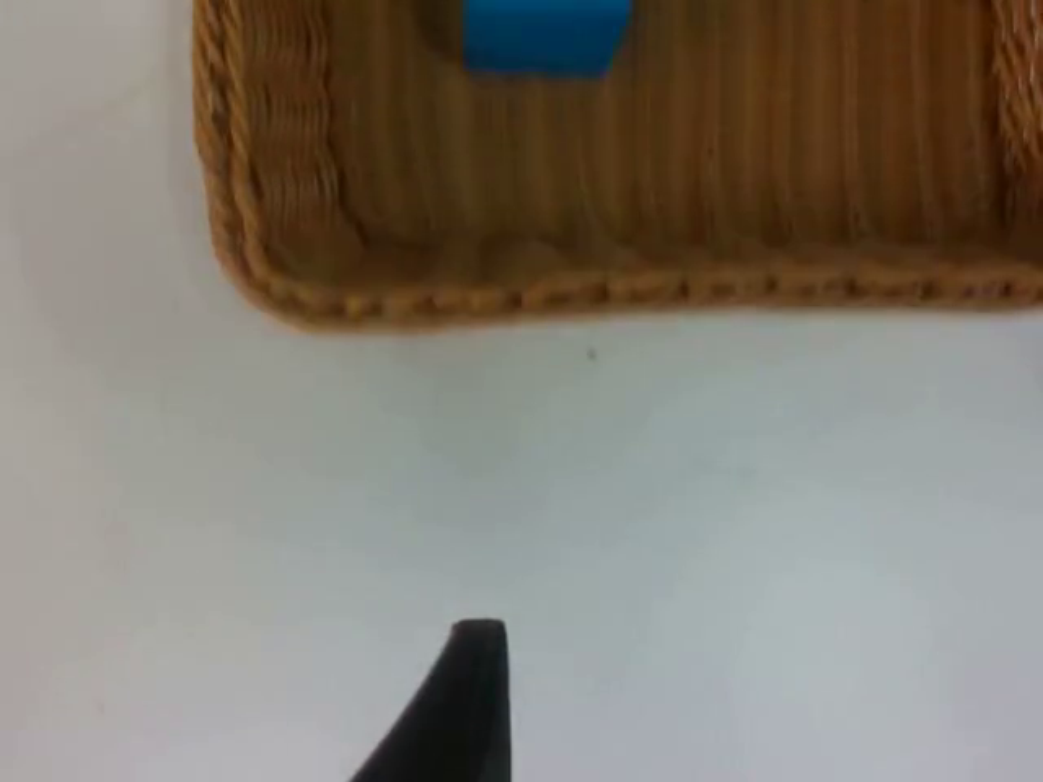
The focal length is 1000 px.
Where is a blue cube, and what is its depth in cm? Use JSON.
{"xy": [545, 35], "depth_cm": 31.2}
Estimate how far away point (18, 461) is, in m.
0.357
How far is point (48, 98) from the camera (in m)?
0.366
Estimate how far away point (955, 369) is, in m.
0.369
